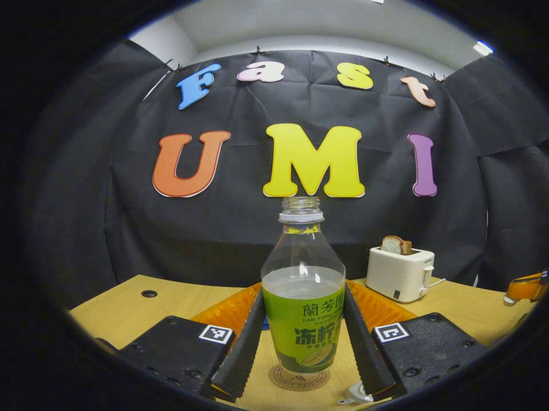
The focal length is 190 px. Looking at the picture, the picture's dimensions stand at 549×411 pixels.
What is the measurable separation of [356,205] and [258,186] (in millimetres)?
301

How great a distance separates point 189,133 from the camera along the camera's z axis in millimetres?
563

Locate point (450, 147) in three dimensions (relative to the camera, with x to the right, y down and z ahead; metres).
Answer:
(0.803, -0.324, 0.512)

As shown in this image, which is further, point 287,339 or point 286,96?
point 286,96

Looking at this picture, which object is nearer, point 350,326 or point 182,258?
point 350,326

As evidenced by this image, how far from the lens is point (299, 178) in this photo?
0.521 meters

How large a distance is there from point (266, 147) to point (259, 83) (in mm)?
356

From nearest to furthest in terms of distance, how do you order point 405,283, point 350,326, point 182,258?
1. point 350,326
2. point 405,283
3. point 182,258

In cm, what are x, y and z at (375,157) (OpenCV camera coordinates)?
(33.9, -18.9, 53.6)

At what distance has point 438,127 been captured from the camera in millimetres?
538

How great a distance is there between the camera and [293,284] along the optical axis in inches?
3.75

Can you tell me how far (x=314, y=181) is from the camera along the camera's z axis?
51.9 centimetres

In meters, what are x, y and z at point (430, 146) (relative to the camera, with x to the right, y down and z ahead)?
(0.654, -0.300, 0.530)

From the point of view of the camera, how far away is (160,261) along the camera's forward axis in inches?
19.68

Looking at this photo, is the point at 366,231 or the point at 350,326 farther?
the point at 366,231

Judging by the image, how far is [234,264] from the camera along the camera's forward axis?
501mm

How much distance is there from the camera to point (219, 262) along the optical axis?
0.501m

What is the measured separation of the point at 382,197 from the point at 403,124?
39.7cm

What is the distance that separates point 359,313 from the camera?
0.079m

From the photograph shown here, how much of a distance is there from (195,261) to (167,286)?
138 mm

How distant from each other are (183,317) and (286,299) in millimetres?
363

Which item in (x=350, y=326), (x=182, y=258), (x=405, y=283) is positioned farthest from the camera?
(x=182, y=258)

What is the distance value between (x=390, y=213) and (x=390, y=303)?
21.41 inches
